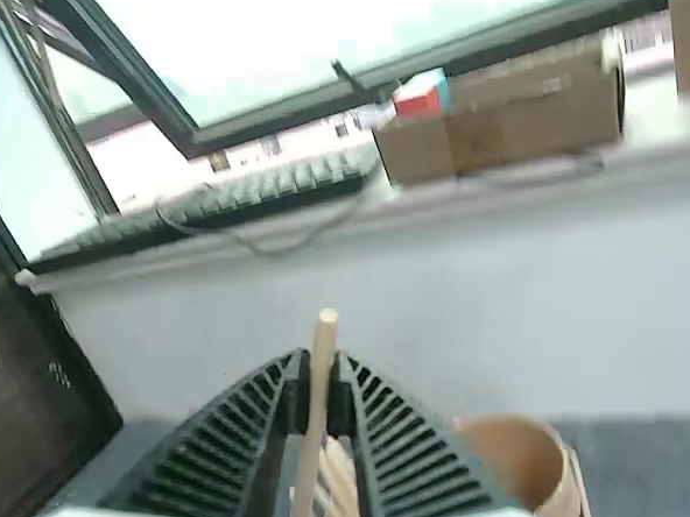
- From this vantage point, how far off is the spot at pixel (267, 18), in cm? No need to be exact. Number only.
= 78
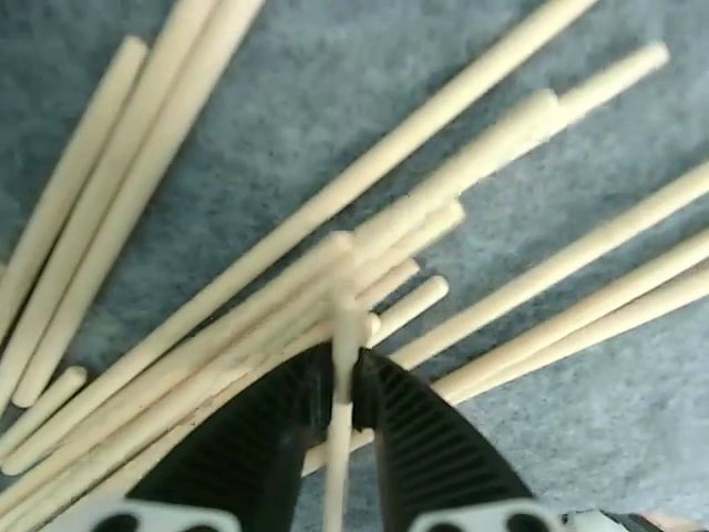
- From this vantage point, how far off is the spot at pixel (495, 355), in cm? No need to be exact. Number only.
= 13
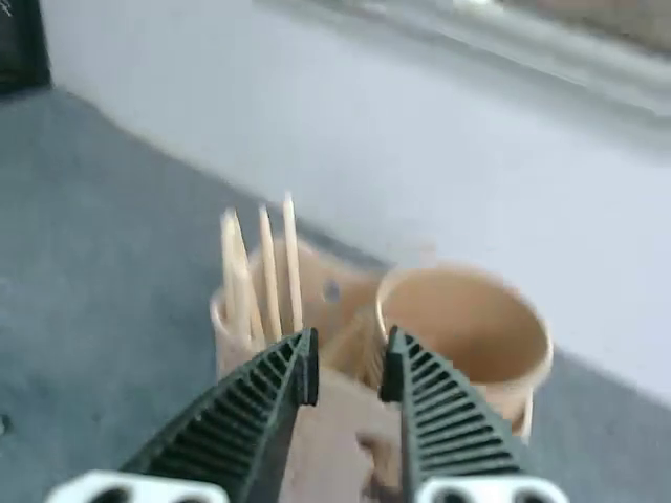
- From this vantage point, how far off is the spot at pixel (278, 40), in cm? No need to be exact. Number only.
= 45
